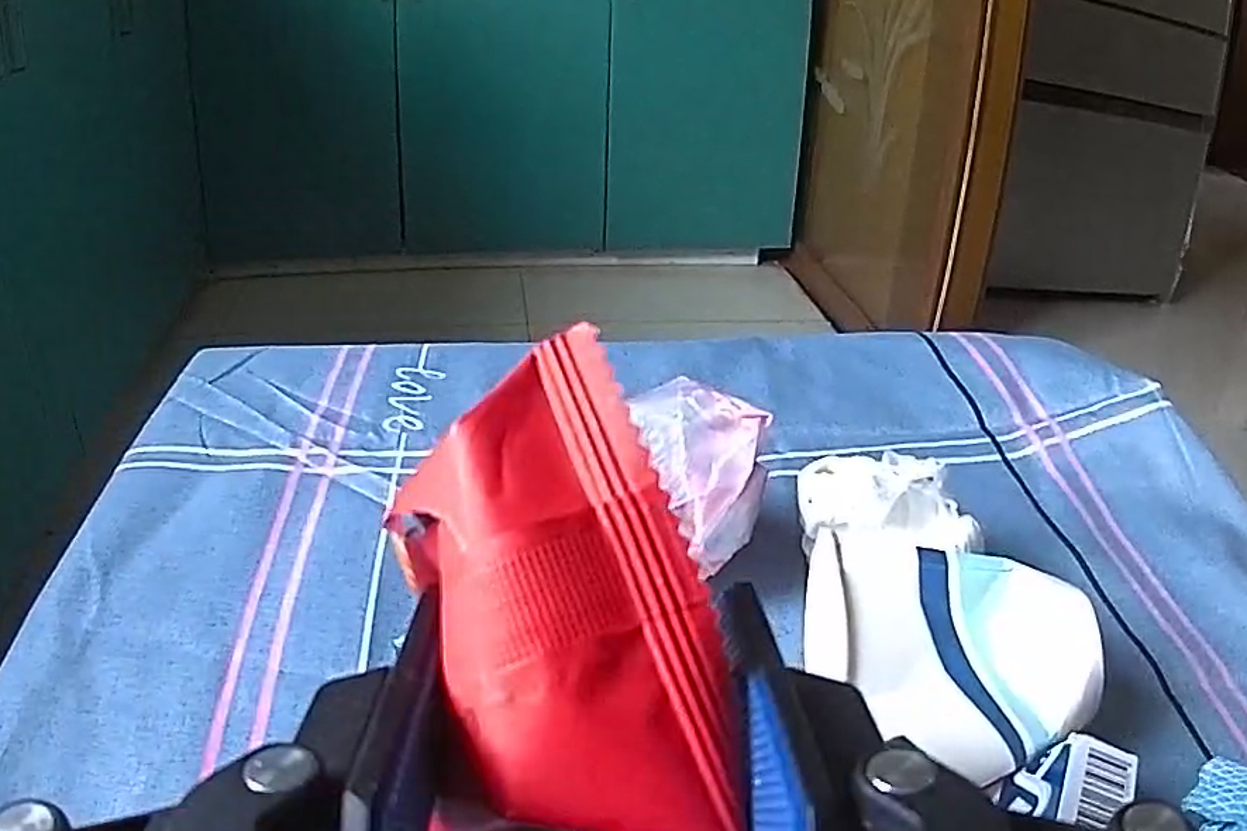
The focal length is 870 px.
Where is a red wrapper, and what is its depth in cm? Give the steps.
Position in the image: (585, 617)
Edges: (439, 644), (706, 583)
Span in the image = √((706 - 439)² + (644 - 583)²) = 274 px
True span ≈ 3.4 cm
Distance = focal length · true span / span in the image = 870 · 3.4 / 274 = 10.8 cm
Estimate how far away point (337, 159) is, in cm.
164.3
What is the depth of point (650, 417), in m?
0.286
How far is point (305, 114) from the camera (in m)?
1.585
